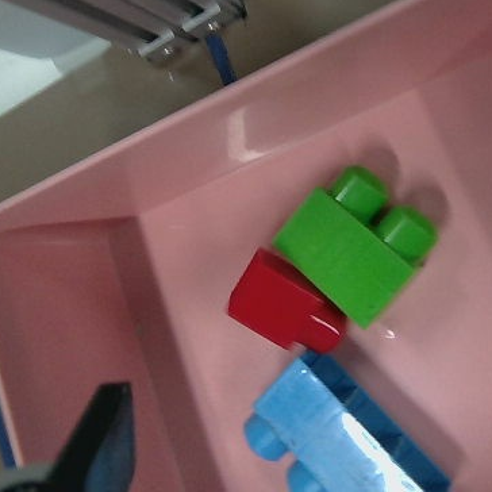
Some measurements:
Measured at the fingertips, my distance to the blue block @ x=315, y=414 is 16 cm.
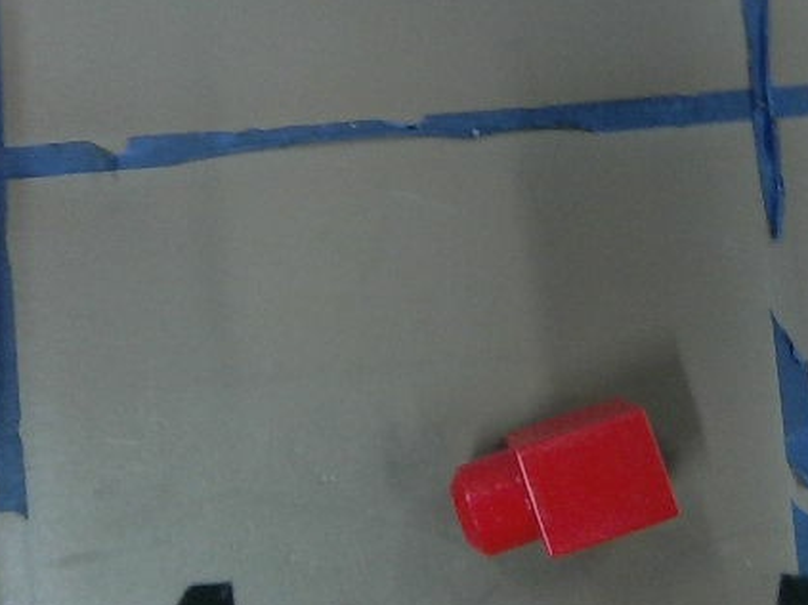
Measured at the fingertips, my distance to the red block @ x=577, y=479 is 8 cm.
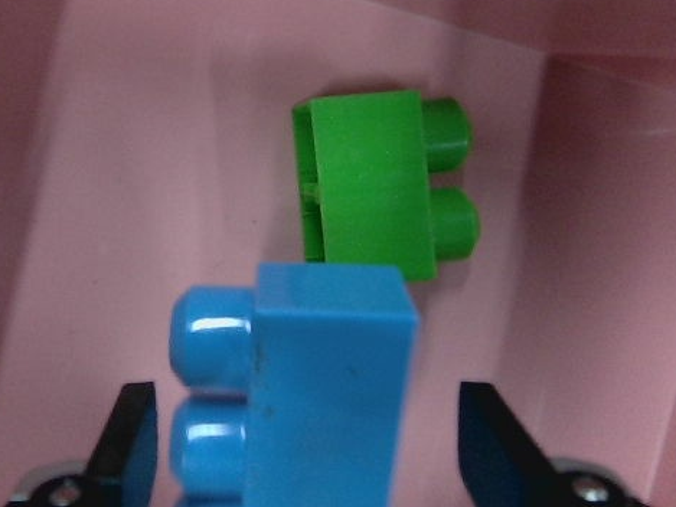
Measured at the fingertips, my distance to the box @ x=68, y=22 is 16 cm.
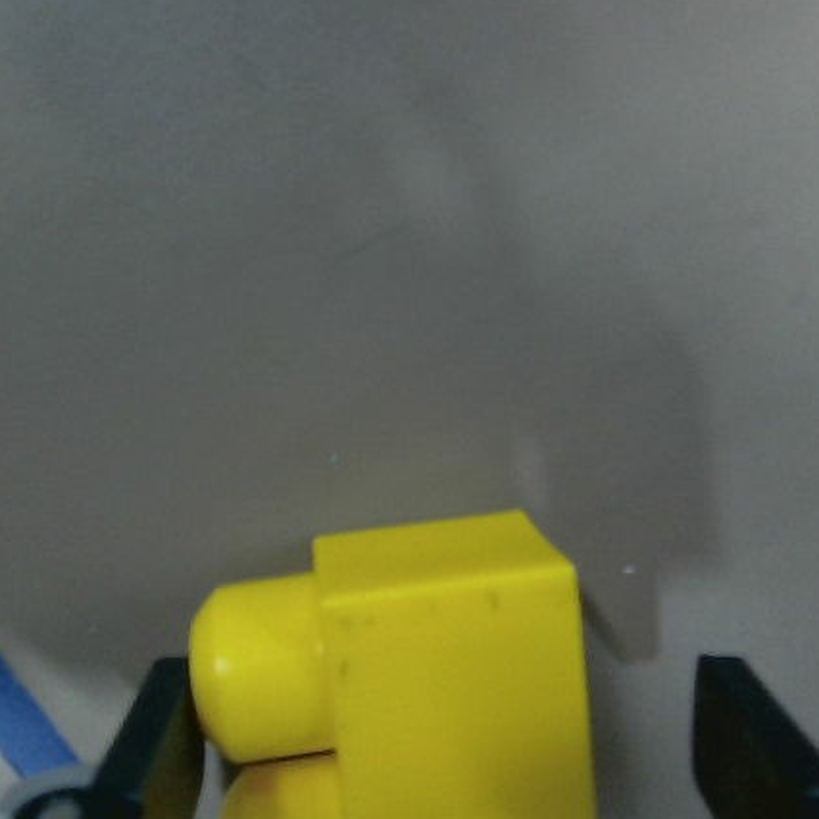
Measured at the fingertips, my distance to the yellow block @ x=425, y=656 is 4 cm.
